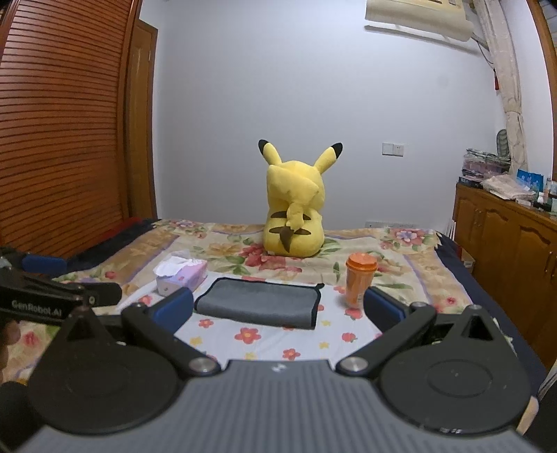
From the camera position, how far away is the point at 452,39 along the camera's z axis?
1.287 metres

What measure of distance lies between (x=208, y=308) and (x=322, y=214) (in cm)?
146.0

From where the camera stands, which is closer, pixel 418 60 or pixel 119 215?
pixel 119 215

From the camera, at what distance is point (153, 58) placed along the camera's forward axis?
64.07 inches

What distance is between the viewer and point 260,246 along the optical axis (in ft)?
3.467

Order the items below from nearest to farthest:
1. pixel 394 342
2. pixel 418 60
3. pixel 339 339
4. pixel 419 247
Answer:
1. pixel 394 342
2. pixel 339 339
3. pixel 419 247
4. pixel 418 60

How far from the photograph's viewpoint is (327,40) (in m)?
1.506

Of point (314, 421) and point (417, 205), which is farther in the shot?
point (417, 205)

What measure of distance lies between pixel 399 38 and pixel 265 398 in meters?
2.204

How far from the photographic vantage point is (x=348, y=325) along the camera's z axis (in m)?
0.549

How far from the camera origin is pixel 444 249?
96.5 centimetres

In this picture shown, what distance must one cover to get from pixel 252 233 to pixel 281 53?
138.1 centimetres

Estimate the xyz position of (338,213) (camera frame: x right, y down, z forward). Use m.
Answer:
(0.430, -0.115, 1.897)

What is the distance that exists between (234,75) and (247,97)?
217 millimetres

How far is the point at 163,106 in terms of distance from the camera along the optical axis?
5.974 ft

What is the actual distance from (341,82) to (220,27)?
3.548 feet

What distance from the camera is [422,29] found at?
1.301 meters

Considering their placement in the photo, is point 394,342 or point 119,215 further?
point 119,215

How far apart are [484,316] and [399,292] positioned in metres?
0.706

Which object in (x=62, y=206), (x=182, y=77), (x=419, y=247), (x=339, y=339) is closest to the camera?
(x=339, y=339)

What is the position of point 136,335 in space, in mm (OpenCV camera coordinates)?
(-47, 35, 70)

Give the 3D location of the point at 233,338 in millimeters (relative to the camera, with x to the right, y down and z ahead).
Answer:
(-100, 231, 503)

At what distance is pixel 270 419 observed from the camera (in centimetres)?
3.9
